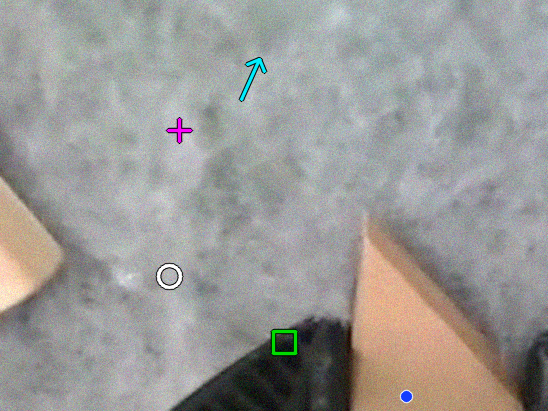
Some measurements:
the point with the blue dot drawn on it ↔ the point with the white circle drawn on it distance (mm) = 36
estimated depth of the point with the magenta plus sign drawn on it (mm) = 108
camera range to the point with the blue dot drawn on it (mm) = 118
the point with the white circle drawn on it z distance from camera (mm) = 118
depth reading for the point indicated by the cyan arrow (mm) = 102
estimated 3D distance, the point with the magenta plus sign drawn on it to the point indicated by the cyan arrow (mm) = 14
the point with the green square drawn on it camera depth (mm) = 117
